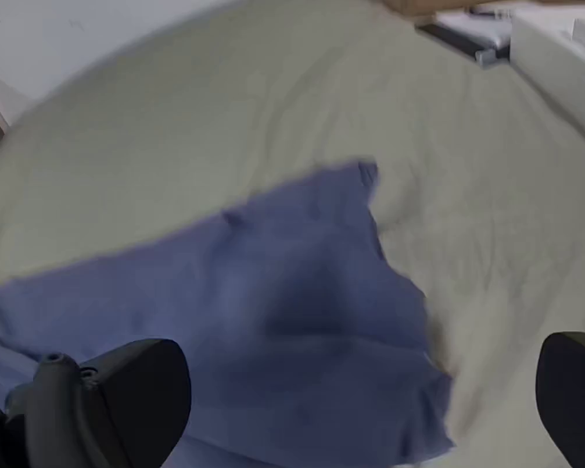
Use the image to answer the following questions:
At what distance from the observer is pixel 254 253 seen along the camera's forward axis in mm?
247

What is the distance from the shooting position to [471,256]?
0.641 ft

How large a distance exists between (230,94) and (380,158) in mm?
251

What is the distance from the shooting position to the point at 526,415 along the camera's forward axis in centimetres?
13.2

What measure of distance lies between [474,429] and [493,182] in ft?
0.58

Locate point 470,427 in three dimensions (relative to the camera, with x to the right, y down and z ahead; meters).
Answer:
(0.088, 0.108, 0.142)

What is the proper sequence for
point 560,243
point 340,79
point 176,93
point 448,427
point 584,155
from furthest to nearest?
point 176,93 > point 340,79 > point 584,155 > point 560,243 > point 448,427

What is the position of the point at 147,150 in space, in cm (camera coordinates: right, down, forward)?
(-19.2, -10.0, 40.0)

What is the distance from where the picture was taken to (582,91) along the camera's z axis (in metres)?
0.20

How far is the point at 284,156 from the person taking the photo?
304 mm

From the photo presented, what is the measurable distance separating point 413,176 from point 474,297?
111 mm

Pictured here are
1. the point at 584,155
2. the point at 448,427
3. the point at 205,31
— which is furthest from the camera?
the point at 205,31

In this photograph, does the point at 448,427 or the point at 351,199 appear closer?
the point at 448,427

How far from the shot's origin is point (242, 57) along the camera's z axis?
19.22 inches

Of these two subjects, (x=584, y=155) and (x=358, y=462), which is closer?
(x=358, y=462)

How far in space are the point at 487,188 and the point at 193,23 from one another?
0.91 meters

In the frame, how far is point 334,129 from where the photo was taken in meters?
0.31

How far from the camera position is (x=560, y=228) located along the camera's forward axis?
0.18 metres

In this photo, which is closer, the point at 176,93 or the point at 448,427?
the point at 448,427

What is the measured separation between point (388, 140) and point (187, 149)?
8.97 inches

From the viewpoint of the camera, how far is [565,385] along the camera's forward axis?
0.194ft

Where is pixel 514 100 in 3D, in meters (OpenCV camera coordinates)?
(0.219, -0.130, 0.257)
